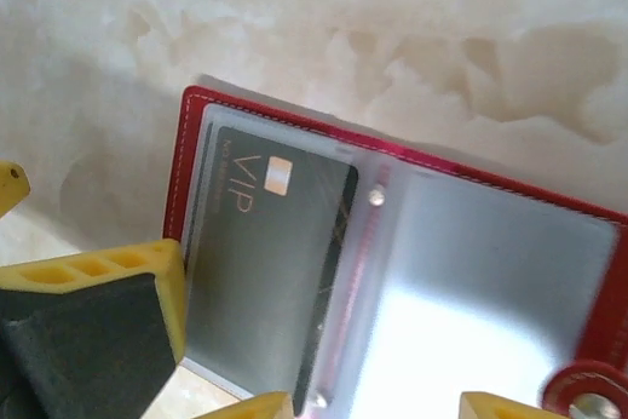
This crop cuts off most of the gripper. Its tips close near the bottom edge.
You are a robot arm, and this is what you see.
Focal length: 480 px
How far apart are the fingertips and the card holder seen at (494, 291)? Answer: 0.057 m
